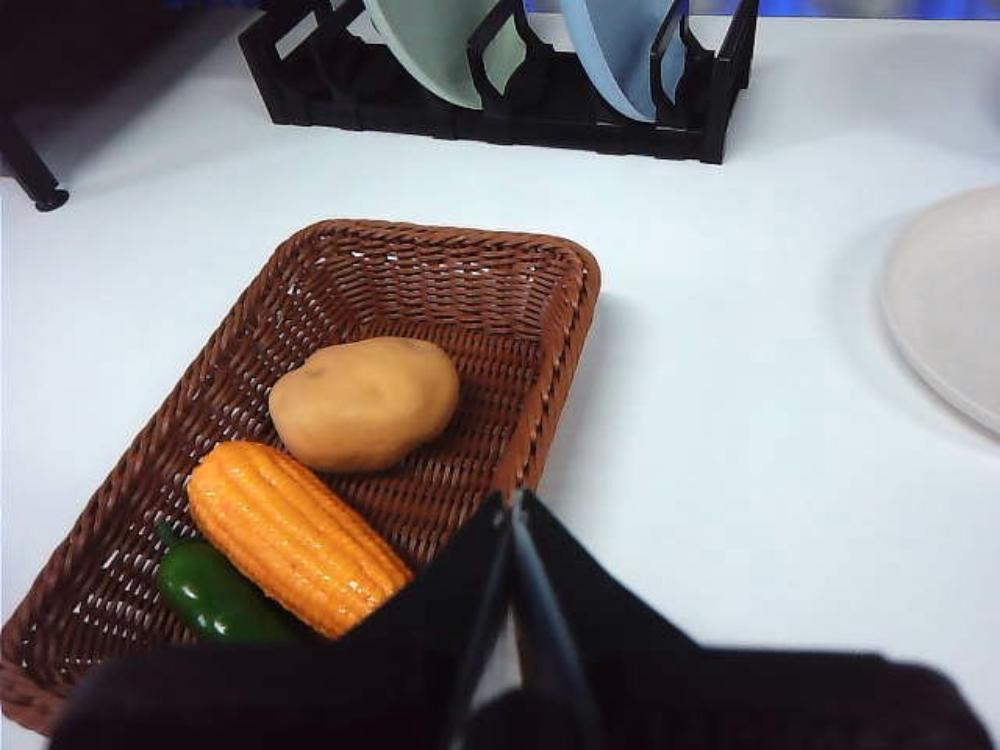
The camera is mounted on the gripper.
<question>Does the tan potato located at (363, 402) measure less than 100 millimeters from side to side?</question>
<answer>Yes</answer>
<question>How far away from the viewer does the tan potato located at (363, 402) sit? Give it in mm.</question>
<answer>That's 328 millimeters.</answer>
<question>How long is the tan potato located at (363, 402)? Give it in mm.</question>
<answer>It measures roughly 90 millimeters.</answer>
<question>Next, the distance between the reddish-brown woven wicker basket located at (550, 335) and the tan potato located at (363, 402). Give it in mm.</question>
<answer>The distance is about 104 millimeters.</answer>
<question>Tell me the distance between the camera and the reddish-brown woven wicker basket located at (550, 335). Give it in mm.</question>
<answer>The depth is 369 millimeters.</answer>
